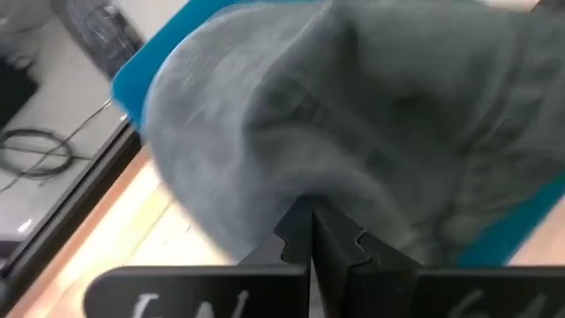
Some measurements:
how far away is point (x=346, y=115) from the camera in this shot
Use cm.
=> about 13.8 centimetres
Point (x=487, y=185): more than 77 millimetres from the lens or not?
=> yes
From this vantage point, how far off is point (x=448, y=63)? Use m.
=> about 0.134 metres
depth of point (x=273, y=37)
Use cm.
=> about 14.6 centimetres
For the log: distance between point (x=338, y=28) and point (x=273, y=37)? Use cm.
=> about 3.3 centimetres
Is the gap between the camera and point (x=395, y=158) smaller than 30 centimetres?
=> yes
